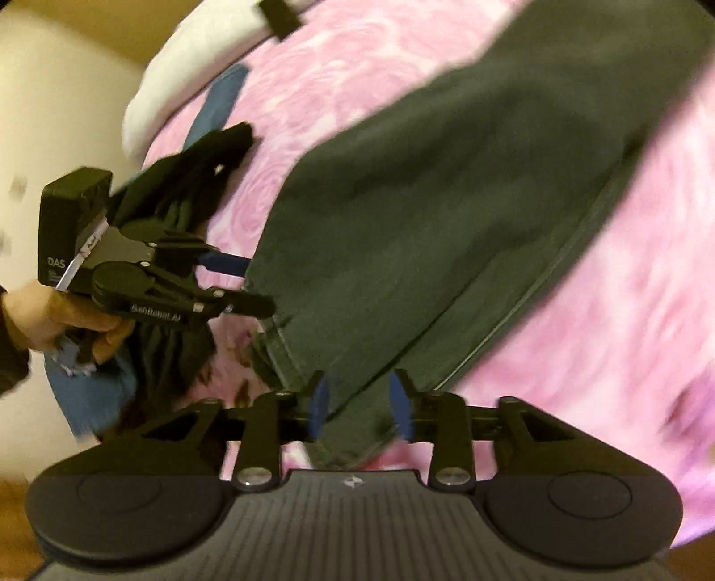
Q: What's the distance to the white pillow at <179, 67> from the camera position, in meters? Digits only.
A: 0.620
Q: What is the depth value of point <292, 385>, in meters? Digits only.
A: 0.265
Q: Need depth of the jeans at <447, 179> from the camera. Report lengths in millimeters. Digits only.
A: 217
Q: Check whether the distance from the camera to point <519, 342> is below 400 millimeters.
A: yes
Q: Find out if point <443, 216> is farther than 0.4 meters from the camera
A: no
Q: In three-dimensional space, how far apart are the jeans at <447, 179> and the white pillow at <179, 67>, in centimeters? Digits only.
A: 83.5
